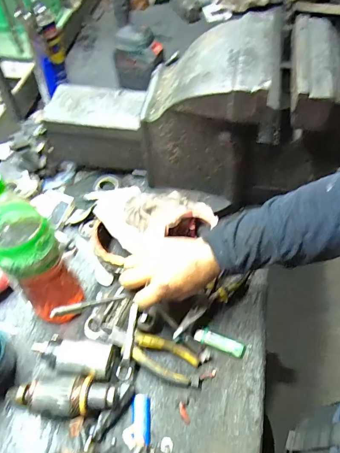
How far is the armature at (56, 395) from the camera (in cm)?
47.4
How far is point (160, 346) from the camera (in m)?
0.52
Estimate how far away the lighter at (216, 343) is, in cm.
55.0
